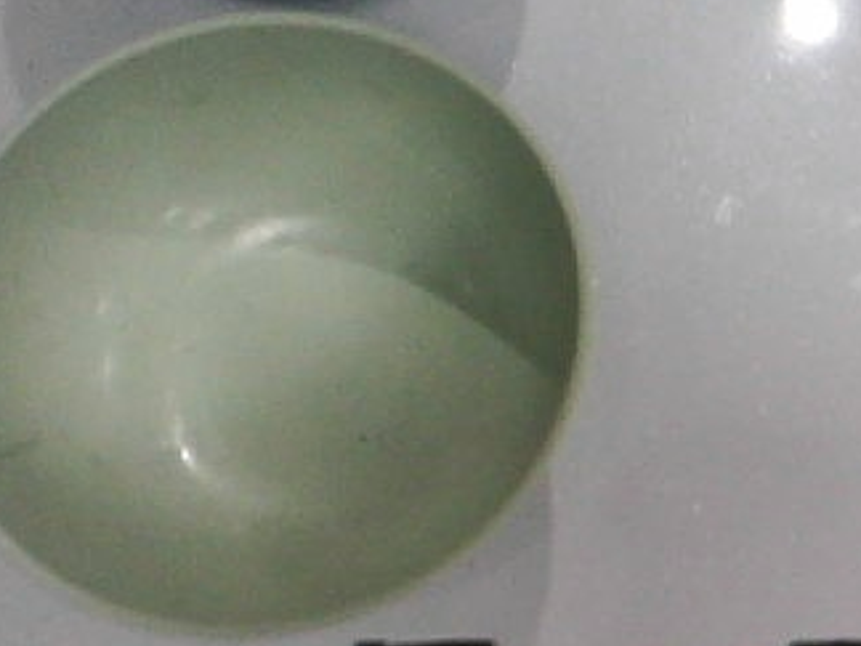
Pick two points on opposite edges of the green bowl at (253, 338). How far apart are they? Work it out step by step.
Actual size ≈ 12.4 cm
Opposite edges: (94, 593), (418, 53)
Size in pixels = √((418 − 94)² + (593 − 53)²) = 630 px
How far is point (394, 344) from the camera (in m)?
0.308
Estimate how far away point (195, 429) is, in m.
0.300
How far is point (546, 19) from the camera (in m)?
0.341
